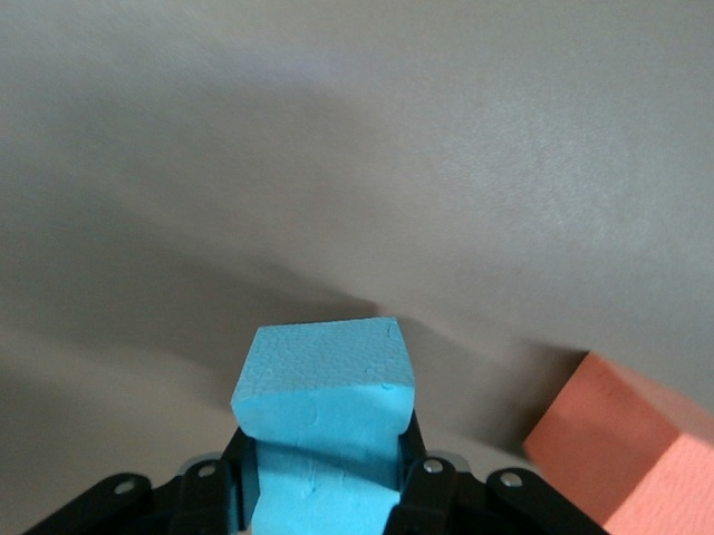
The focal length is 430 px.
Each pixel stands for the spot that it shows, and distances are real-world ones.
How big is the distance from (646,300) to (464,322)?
8.4cm

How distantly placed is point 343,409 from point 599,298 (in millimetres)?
136

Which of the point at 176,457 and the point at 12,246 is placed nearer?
the point at 12,246

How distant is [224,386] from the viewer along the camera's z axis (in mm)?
211

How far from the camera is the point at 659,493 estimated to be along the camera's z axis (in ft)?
0.499

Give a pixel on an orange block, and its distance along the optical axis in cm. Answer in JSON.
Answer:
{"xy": [624, 447], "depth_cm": 16.3}

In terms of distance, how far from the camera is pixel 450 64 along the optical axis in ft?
0.551

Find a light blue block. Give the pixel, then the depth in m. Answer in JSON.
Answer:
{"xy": [324, 385], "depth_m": 0.129}

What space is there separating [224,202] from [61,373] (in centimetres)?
12.2

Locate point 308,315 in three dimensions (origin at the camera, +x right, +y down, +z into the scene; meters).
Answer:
(-0.024, 0.022, 0.200)

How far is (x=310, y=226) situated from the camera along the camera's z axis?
18.8 centimetres

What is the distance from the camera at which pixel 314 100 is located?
0.173 meters

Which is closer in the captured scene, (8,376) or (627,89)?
(627,89)

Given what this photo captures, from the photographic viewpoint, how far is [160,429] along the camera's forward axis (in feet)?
0.718

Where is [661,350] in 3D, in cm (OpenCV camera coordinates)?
(14.3, 3.9, 20.4)

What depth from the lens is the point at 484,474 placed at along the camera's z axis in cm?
22.5

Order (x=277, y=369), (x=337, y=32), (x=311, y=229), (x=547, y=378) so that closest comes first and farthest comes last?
1. (x=277, y=369)
2. (x=337, y=32)
3. (x=311, y=229)
4. (x=547, y=378)

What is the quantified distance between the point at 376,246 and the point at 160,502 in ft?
0.398

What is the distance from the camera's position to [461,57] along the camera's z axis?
0.167 metres
